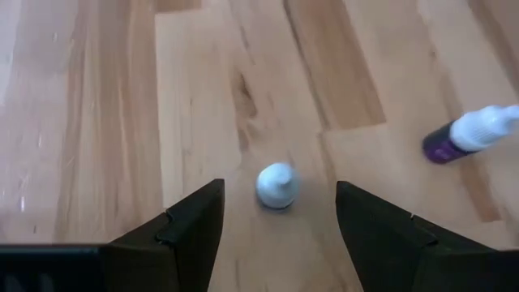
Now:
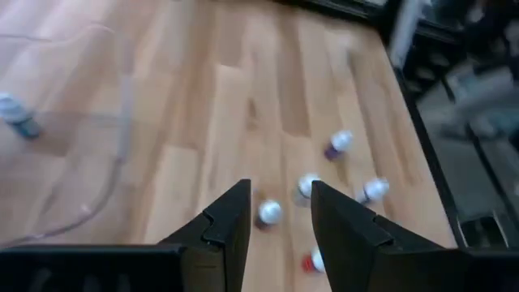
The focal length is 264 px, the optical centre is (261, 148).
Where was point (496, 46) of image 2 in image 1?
out of view
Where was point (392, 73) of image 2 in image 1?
out of view
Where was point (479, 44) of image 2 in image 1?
out of view
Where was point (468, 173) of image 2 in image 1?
out of view
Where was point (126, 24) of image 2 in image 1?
out of view
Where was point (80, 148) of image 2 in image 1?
out of view
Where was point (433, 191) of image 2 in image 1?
out of view
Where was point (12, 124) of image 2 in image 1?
out of view
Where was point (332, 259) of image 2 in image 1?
on the gripper
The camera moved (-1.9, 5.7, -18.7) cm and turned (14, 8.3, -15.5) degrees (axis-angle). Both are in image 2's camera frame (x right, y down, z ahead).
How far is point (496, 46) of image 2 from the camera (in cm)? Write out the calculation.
In image 1: out of view, so can't triangulate
Depth ≈ 58.6 cm
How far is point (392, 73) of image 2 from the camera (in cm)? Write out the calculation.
In image 1: out of view, so can't triangulate
Depth ≈ 47.7 cm
